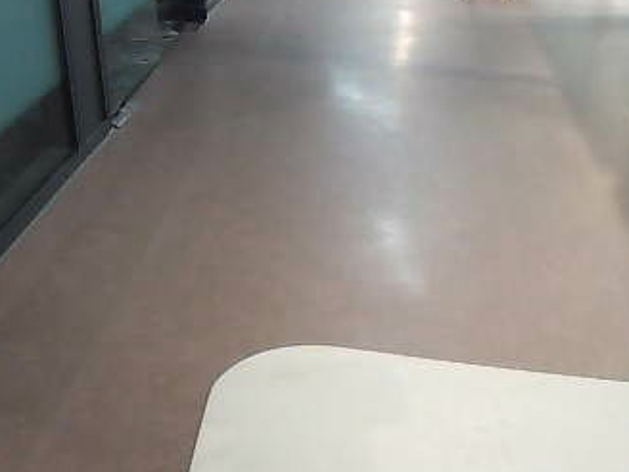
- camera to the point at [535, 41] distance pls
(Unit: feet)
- Around 12.3 feet.
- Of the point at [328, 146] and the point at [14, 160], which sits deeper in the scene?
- The point at [328, 146].
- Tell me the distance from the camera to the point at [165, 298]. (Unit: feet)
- Around 6.1 feet.
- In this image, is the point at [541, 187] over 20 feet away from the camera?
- Nope.
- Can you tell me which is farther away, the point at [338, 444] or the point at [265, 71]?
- The point at [265, 71].
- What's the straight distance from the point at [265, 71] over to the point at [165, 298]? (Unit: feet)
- Around 5.1 feet.
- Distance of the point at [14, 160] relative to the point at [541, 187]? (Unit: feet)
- Around 4.5 feet.
